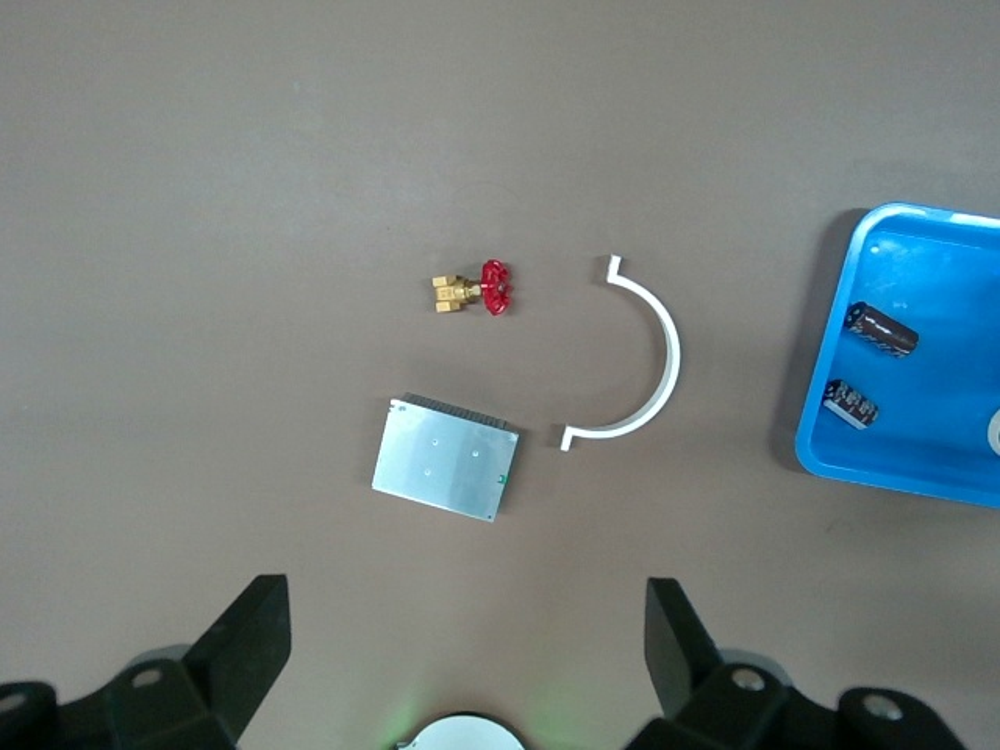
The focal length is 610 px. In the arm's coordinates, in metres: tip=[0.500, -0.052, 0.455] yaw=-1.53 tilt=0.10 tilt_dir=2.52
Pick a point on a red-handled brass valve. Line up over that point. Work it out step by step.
Red-handled brass valve: pixel (453, 289)
Spot straight below the gripper: (522, 367)
Offset right in the image ≈ -0.065 m
Offset up in the image ≈ 0.080 m
Image right, in the arm's axes = (cos(yaw), sin(yaw)) = (cos(-1.53), sin(-1.53)) = (0.041, -0.999)
Image up, in the arm's axes = (-sin(yaw), cos(yaw)) = (0.999, 0.041)
Move = offset right · image right + offset up · image up = -0.065 · (0.041, -0.999) + 0.080 · (0.999, 0.041) = (0.077, 0.068) m
Target = tip + move = (0.500, -0.052) + (0.077, 0.068) = (0.577, 0.016) m
Distance to move = √(0.077² + 0.068²) = 0.103 m
Already lined up (within 0.02 m)? 0.103 ≥ 0.02, so no
